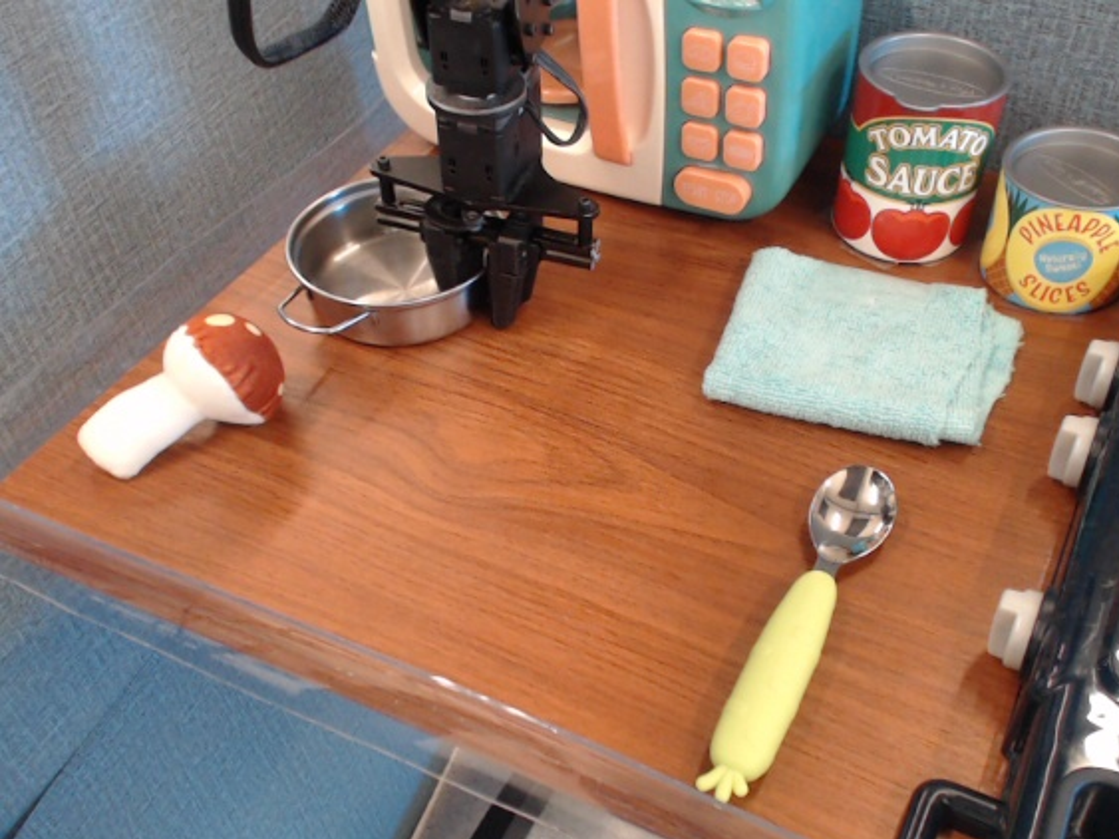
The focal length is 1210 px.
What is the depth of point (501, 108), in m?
0.47
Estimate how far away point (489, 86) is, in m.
0.47
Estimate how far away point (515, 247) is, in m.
0.52
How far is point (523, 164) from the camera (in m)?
0.52
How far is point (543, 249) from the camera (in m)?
0.52
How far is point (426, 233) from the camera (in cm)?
52.5
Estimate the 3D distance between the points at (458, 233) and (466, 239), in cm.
0.4
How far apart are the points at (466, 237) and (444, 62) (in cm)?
8.6
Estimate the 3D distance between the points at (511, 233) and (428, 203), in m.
0.04
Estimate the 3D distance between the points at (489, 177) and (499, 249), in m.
0.03
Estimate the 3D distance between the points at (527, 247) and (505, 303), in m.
0.03
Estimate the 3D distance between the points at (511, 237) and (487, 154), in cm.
3.9
